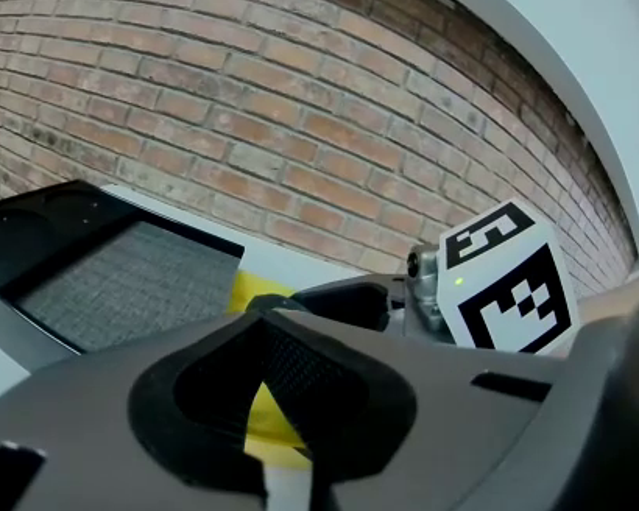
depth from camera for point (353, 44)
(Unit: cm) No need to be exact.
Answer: 37 centimeters
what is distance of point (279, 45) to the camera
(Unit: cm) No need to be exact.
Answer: 34 centimeters
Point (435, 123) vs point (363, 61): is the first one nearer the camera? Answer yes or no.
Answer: no
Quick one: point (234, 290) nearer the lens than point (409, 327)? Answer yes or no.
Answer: no
